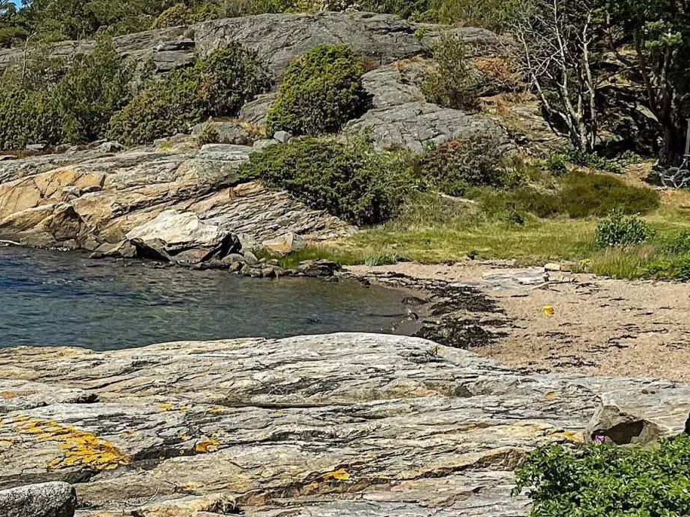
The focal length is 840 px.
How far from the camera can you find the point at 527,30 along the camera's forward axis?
163ft

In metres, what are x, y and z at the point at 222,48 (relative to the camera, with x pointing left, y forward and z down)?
(8.05, 54.16, -13.80)

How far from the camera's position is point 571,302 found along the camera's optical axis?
21.9 metres

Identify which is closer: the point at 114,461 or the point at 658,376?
the point at 114,461

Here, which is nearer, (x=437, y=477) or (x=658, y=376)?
(x=437, y=477)

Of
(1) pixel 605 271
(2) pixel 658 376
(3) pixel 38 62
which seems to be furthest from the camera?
(3) pixel 38 62

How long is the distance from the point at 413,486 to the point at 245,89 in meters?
47.9

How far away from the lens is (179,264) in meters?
29.8

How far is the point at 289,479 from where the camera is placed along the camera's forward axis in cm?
792

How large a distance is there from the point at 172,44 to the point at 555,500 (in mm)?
59923

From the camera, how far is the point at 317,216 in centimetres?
3530

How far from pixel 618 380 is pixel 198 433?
600 cm

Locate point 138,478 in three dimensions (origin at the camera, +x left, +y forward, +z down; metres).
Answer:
(1.98, 8.02, 2.11)

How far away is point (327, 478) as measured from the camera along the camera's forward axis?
314 inches

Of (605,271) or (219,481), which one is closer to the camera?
(219,481)

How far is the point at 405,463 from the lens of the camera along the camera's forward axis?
8.46 m

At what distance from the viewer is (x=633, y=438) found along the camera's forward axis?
836cm

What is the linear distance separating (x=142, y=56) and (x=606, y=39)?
31.4 meters

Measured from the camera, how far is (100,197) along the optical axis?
36.1 metres

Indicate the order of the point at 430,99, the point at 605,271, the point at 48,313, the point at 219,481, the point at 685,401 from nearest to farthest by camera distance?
1. the point at 219,481
2. the point at 685,401
3. the point at 48,313
4. the point at 605,271
5. the point at 430,99

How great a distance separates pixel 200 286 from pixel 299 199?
1087cm

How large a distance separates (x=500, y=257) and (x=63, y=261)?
51.0 feet

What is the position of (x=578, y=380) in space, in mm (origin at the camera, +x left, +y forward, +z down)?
(-3211, 12373, 1683)
